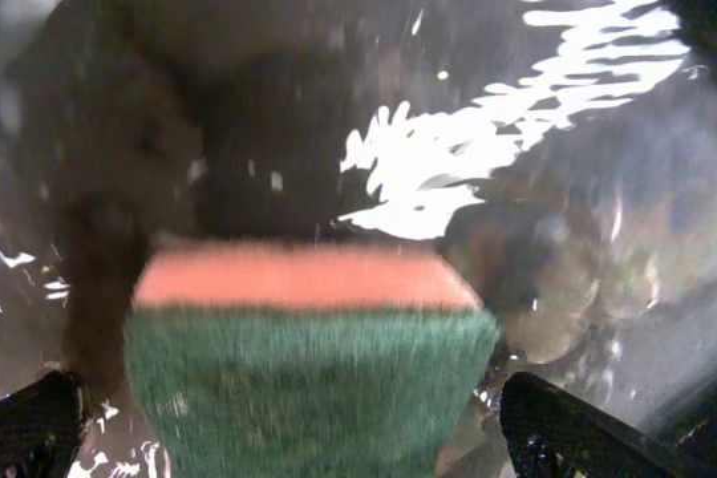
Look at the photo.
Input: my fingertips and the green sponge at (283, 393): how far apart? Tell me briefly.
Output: approx 0.022 metres
